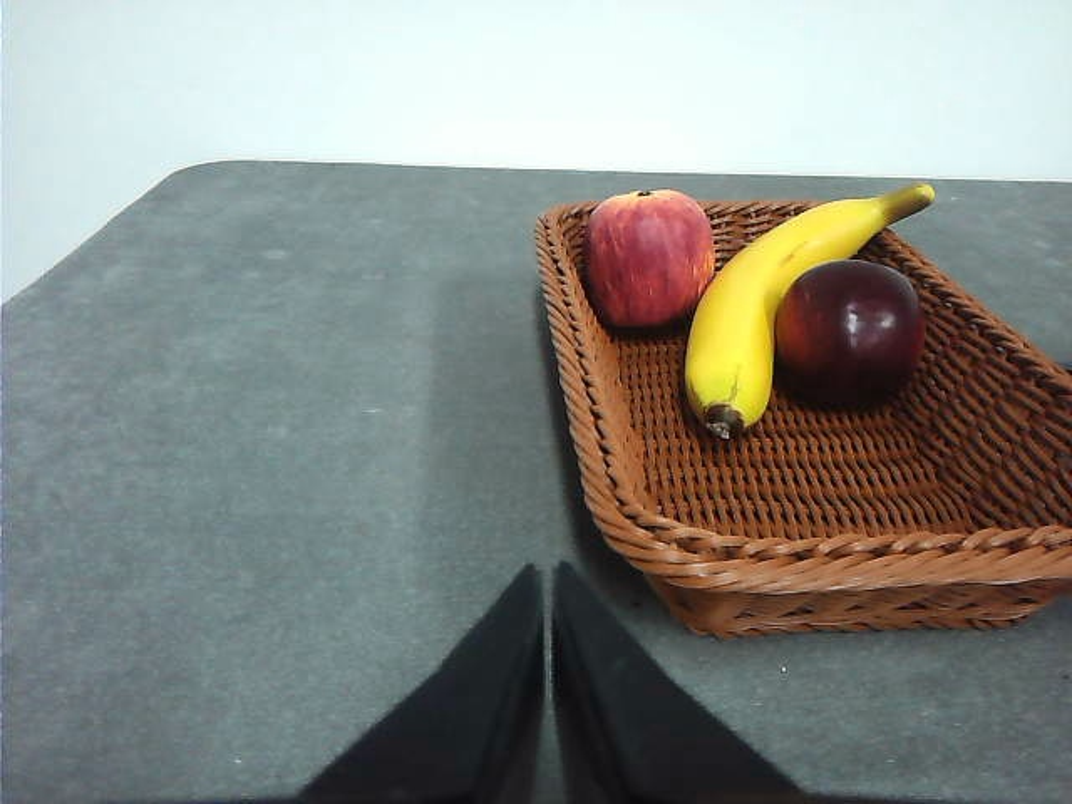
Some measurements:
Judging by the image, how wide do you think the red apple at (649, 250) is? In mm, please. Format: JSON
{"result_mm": 64}

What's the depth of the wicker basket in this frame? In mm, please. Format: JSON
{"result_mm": 304}

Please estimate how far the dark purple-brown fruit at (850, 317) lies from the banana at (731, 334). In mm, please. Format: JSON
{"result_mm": 50}

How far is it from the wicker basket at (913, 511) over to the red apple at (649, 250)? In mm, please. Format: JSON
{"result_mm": 169}

